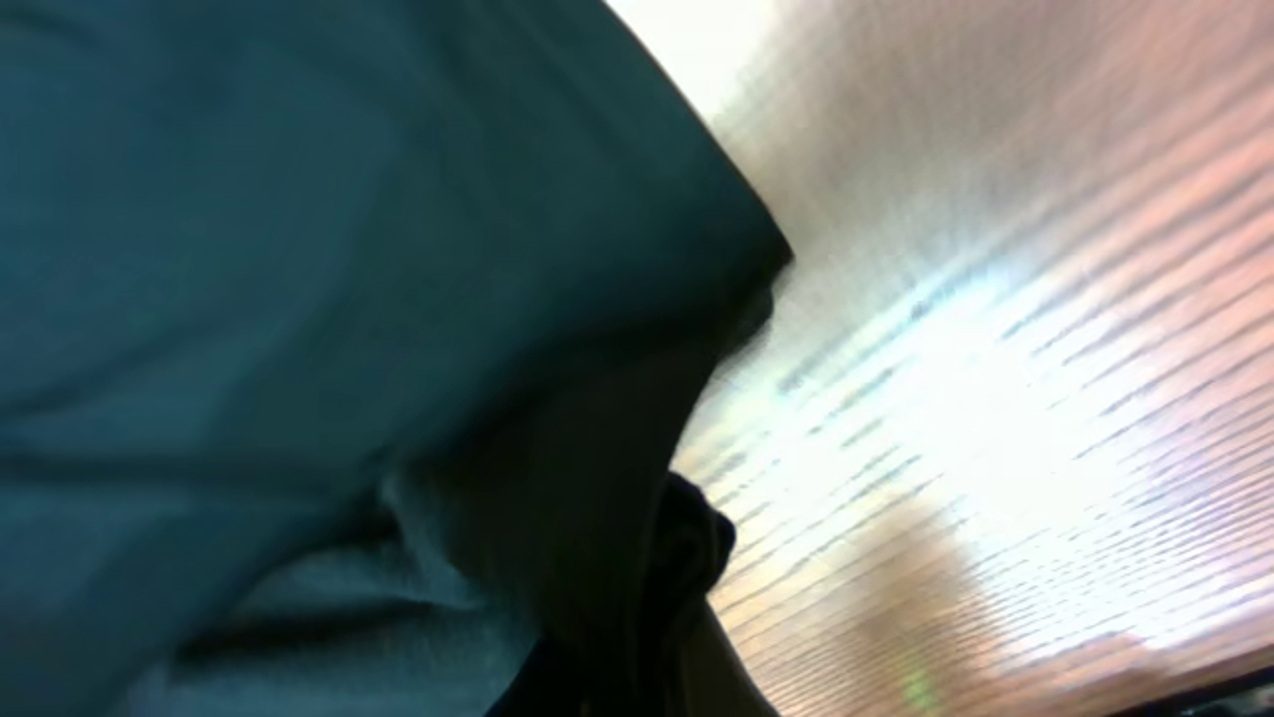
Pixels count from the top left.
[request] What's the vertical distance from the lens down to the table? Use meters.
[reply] 0.189 meters
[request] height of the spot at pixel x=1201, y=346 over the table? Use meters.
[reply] 0.000 meters
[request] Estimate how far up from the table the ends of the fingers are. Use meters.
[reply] 0.122 meters
